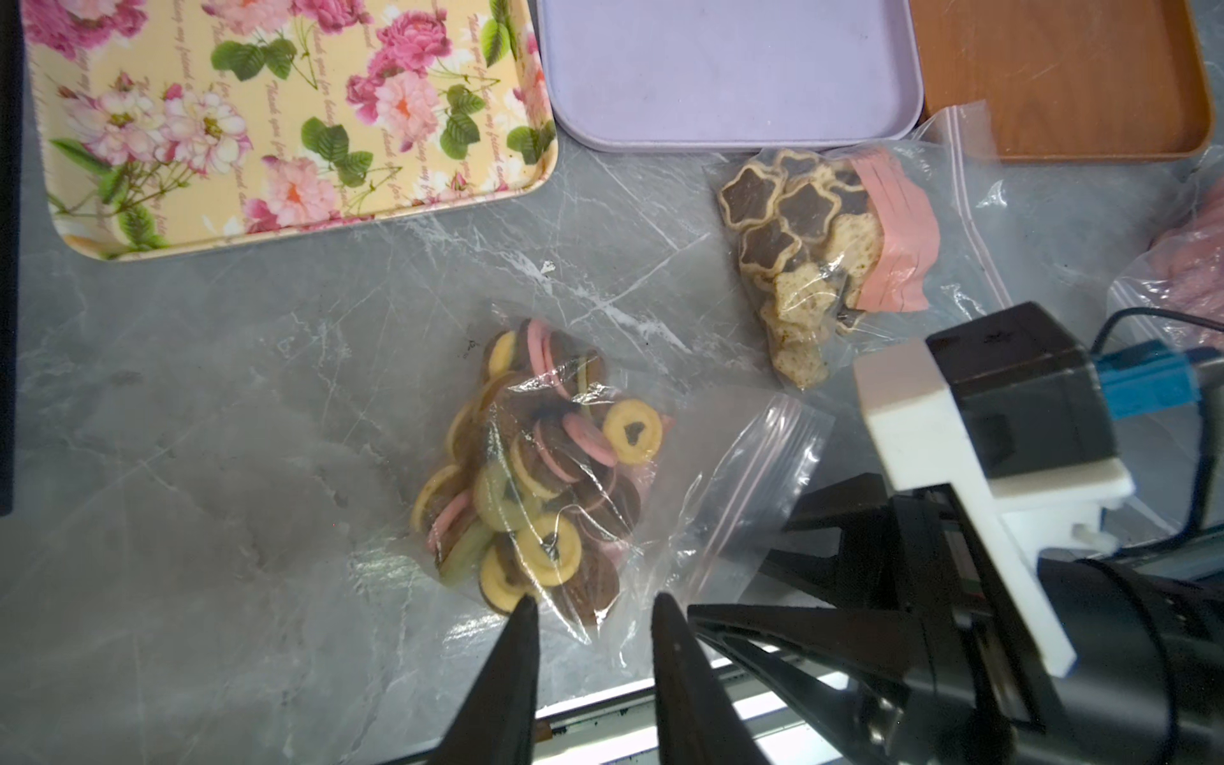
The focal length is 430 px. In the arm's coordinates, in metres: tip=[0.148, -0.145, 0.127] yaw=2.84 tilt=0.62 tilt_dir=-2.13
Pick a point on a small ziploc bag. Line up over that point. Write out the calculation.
Small ziploc bag: at (542, 516)
Spot straight below the gripper: (563, 536)
Error right in the picture ≈ -0.009 m
Error up in the picture ≈ 0.008 m
Picture right, in the arm's axes = (cos(yaw), sin(yaw)) = (cos(2.84), sin(2.84)) = (-0.955, 0.297)
Picture up, in the arm's axes = (-sin(yaw), cos(yaw)) = (-0.297, -0.955)
Move = error right × picture right + error up × picture up = -0.009 × (-0.955, 0.297) + 0.008 × (-0.297, -0.955) = (0.006, -0.010) m
New position = tip + move = (0.148, -0.145) + (0.006, -0.010) = (0.154, -0.155) m
Distance to move = √(0.006² + (-0.010)²) = 0.012 m
Lined up before moving (within 0.02 m)? 0.012 < 0.02, so yes
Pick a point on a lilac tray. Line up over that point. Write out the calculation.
Lilac tray: at (669, 75)
Spot straight below the gripper: (563, 536)
Error right in the picture ≈ 0.060 m
Error up in the picture ≈ 0.224 m
Picture right, in the arm's axes = (cos(yaw), sin(yaw)) = (cos(2.84), sin(2.84)) = (-0.955, 0.297)
Picture up, in the arm's axes = (-sin(yaw), cos(yaw)) = (-0.297, -0.955)
Move = error right × picture right + error up × picture up = 0.060 × (-0.955, 0.297) + 0.224 × (-0.297, -0.955) = (-0.124, -0.196) m
New position = tip + move = (0.148, -0.145) + (-0.124, -0.196) = (0.024, -0.341) m
Distance to move = √((-0.124)² + (-0.196)²) = 0.232 m
Lined up before moving (within 0.02 m)? 0.232 ≥ 0.02, so no
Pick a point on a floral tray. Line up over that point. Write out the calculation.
Floral tray: at (236, 120)
Spot straight below the gripper: (563, 536)
Error right in the picture ≈ -0.150 m
Error up in the picture ≈ 0.174 m
Picture right, in the arm's axes = (cos(yaw), sin(yaw)) = (cos(2.84), sin(2.84)) = (-0.955, 0.297)
Picture up, in the arm's axes = (-sin(yaw), cos(yaw)) = (-0.297, -0.955)
Move = error right × picture right + error up × picture up = -0.150 × (-0.955, 0.297) + 0.174 × (-0.297, -0.955) = (0.092, -0.211) m
New position = tip + move = (0.148, -0.145) + (0.092, -0.211) = (0.240, -0.356) m
Distance to move = √(0.092² + (-0.211)²) = 0.230 m
Lined up before moving (within 0.02 m)? 0.230 ≥ 0.02, so no
